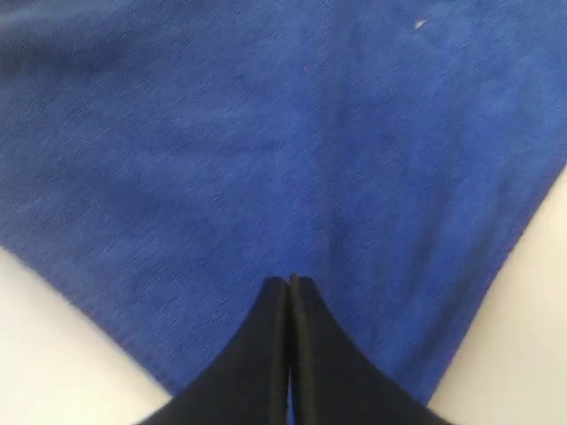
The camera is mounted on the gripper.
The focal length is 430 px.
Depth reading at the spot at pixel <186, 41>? Its depth is about 21.0 cm.
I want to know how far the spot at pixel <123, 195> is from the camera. Its depth is about 19.2 cm.
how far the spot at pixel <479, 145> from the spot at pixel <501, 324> About 8.3 cm apart.
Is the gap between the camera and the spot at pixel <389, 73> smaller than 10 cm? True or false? False.
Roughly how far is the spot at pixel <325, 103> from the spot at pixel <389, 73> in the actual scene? Straight line: 3.9 cm.
